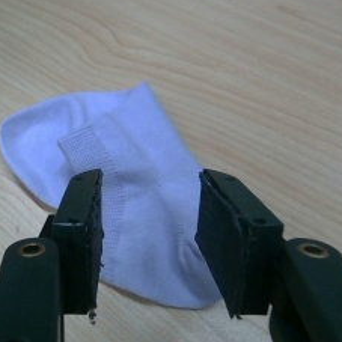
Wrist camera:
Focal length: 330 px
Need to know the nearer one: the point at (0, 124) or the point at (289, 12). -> The point at (0, 124) is the nearer one.
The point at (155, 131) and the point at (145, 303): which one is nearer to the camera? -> The point at (145, 303) sits closer.
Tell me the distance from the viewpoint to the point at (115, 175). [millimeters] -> It's about 149 mm away.
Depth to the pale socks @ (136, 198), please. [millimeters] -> It's about 152 mm away.
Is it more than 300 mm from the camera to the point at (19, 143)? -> no
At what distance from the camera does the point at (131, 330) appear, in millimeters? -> The camera is 134 mm from the point at (131, 330).
